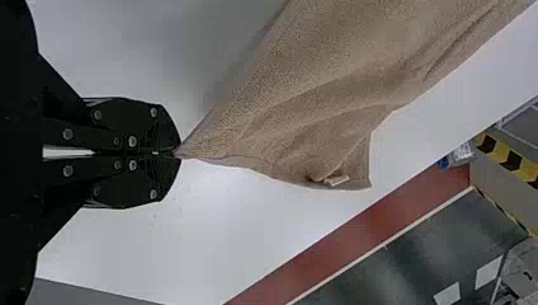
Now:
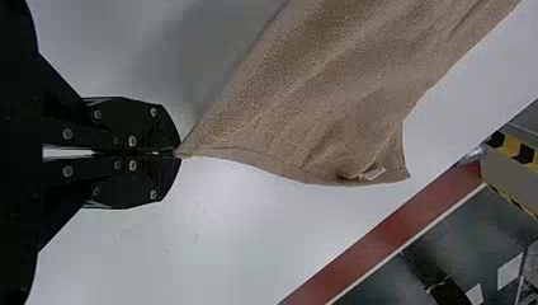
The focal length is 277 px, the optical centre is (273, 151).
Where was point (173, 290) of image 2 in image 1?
[155, 261]
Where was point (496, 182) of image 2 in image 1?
[483, 186]
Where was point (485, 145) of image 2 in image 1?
[475, 149]
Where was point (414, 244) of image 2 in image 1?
[399, 239]
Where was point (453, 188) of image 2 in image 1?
[441, 189]
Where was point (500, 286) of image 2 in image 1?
[478, 286]
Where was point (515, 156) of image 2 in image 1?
[503, 163]
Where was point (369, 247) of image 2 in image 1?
[355, 239]
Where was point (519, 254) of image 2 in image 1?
[499, 257]
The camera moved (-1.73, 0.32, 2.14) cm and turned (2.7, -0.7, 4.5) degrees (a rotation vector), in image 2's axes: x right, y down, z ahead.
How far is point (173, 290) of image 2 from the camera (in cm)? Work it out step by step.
Match in image 1: (155, 261)
Lens distortion: small
With the camera's turn undone = (155, 261) rotated by (-2.7, 0.7, -4.5) degrees = (166, 285)
Shift in x = 166 − 173 = -7 px, too small to triangulate
Depth by eye ≈ 36.7 cm
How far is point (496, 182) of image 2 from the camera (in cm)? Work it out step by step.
Match in image 1: (483, 186)
Lens distortion: small
With the camera's turn undone = (483, 186) rotated by (-2.7, 0.7, -4.5) degrees = (492, 183)
Shift in x = 492 − 496 = -4 px, too small to triangulate
Depth by eye ≈ 229.2 cm
